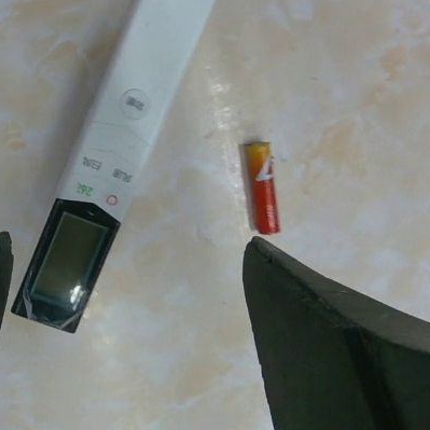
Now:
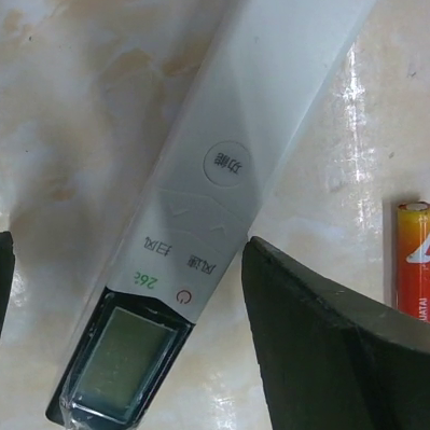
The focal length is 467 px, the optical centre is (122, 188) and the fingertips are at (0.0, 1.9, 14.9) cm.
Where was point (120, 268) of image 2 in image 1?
[66, 181]
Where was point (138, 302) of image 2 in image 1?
[80, 207]
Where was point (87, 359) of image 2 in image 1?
[44, 257]
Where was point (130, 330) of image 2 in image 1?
[75, 230]
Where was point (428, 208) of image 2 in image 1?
[264, 144]
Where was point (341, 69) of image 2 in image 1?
[201, 54]
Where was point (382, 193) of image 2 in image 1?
[236, 138]
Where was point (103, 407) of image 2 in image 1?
[57, 295]
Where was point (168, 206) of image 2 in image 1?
[98, 134]
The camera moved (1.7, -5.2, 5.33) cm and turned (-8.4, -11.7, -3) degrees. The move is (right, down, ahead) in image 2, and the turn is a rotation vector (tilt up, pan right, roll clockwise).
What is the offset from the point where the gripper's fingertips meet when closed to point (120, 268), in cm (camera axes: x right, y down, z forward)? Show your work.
In image 1: (66, 181)
Lens distortion: small
Without the rotation = (66, 181) rotated by (8.4, 11.7, 3) degrees = (164, 111)
Shift in y = 111 - 268 = -157 px
Pixels from centre = 111 - 188 = -77 px
Depth = (focal length · move down - pixels from centre · move ahead) / shift = (467 · (-5.2) - (-77) · 5.33) / (-157) = (-2428.4 - (-410.41)) / (-157) = -2017.99 / (-157) = 12.9 cm
Right of the camera = (x - centre x) · depth / focal length = (120 - 122) · 12.9 / 467 = -0.1 cm
Down from the camera = (y - centre y) · depth / focal length = (268 - 188) · 12.9 / 467 = 2.2 cm
Offset = (right, down, depth) - fingertips = (-0.1, 2.2, 12.9) - (0.0, 1.9, 14.9) = (-0.1, 0.3, -2.0) cm
Is that point where the fingertips would close? maybe
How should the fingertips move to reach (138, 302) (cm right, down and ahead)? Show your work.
In image 1: (80, 207)
Lens distortion: small
Without the rotation = (80, 207) rotated by (8.4, 11.7, 3) degrees = (177, 138)
Shift in y = 138 - 302 = -164 px
Pixels from centre = 138 - 188 = -50 px
Depth = (focal length · move down - pixels from centre · move ahead) / shift = (467 · (-5.2) - (-50) · 5.33) / (-164) = (-2428.4 - (-266.5)) / (-164) = -2161.9 / (-164) = 13.2 cm
Right of the camera = (x - centre x) · depth / focal length = (138 - 122) · 13.2 / 467 = 0.5 cm
Down from the camera = (y - centre y) · depth / focal length = (302 - 188) · 13.2 / 467 = 3.2 cm
Offset = (right, down, depth) - fingertips = (0.5, 3.2, 13.2) - (0.0, 1.9, 14.9) = (0.5, 1.3, -1.7) cm
Is that point where the fingertips would close? yes
